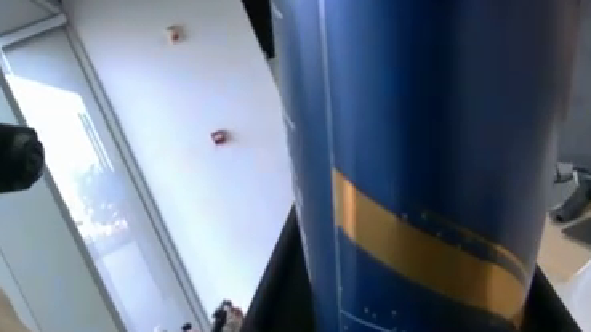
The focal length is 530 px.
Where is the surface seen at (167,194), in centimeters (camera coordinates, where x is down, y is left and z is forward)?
(19.6, 80.7, 343.2)

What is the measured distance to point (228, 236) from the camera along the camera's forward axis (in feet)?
11.225

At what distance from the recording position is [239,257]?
342.2cm

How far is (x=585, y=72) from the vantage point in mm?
855

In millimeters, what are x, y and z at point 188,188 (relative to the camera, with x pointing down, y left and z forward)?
(155, 675, 3423)

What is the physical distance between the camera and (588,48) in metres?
0.841

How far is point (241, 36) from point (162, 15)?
48.9 cm

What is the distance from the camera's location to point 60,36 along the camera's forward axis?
3393 millimetres

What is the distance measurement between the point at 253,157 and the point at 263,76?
51.5 cm

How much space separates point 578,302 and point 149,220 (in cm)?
316.6

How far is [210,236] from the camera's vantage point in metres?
3.429

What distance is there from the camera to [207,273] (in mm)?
3445

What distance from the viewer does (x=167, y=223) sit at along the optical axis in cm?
344.3

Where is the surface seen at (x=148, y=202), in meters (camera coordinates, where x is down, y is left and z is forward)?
(0.247, 0.926, 3.427)

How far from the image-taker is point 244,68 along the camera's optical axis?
3360 millimetres

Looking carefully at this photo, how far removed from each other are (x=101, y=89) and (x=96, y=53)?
214 mm
